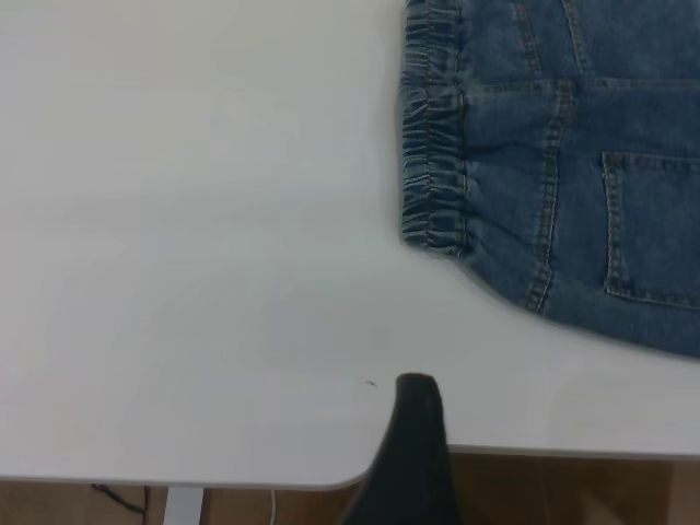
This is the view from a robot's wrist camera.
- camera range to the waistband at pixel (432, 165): 44 cm.
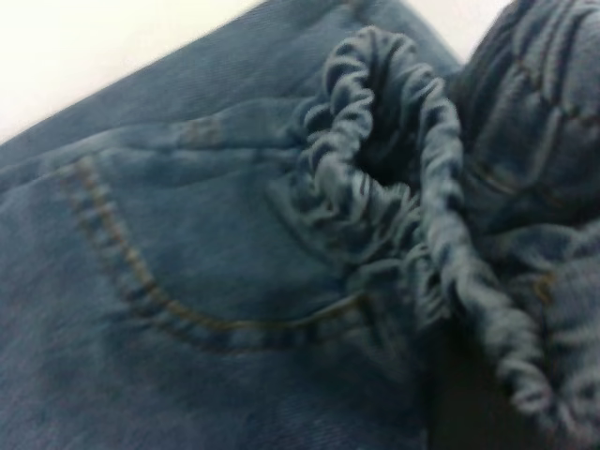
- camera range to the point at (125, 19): 35 cm.
